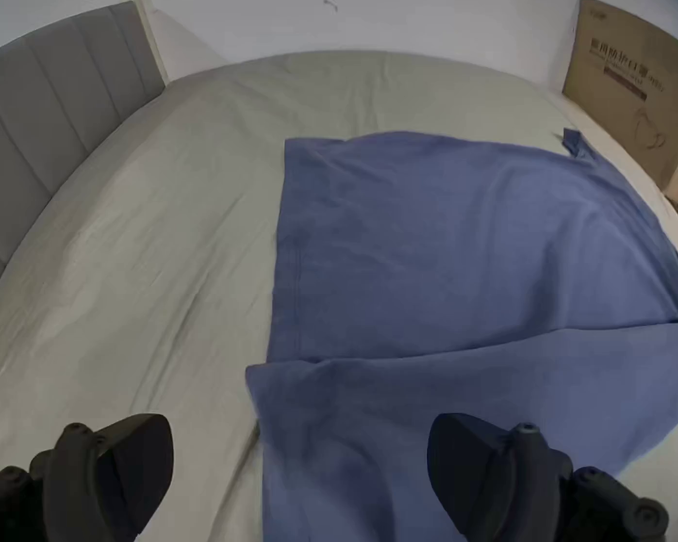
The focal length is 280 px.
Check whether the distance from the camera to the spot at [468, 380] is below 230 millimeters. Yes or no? Yes.
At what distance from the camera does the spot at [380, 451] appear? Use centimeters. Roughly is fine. Somewhere near 13 centimeters.
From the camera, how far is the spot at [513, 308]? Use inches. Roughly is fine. 7 inches.
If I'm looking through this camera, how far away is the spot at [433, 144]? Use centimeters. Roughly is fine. Roughly 31 centimeters.
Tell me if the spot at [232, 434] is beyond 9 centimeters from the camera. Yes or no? Yes.
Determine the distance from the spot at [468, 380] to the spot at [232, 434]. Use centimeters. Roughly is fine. 14 centimeters or so.
